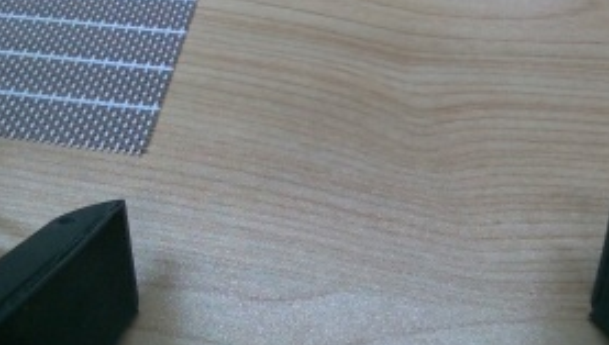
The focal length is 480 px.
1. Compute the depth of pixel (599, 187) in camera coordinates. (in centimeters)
Roughly 10.7 centimeters from the viewpoint.
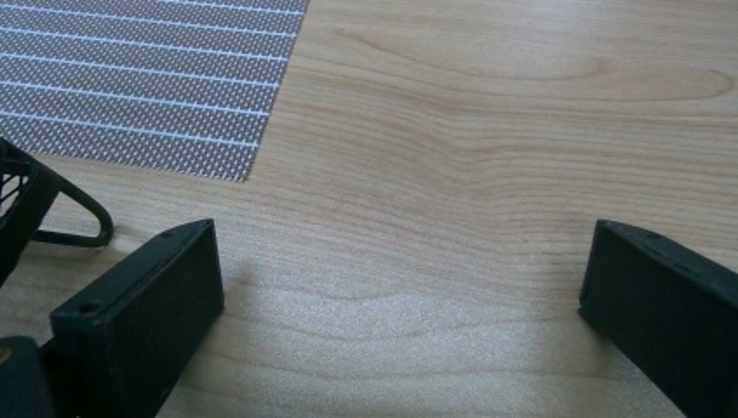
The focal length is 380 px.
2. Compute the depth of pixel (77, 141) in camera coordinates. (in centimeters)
Roughly 11.9 centimeters from the viewpoint.
